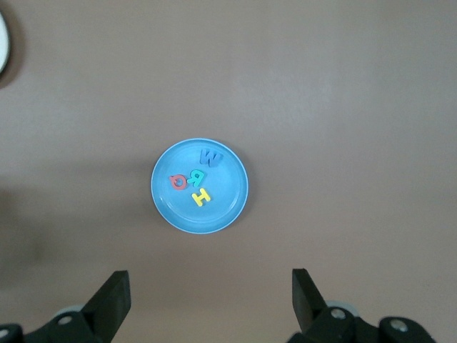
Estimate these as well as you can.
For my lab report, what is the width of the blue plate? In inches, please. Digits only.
7.8
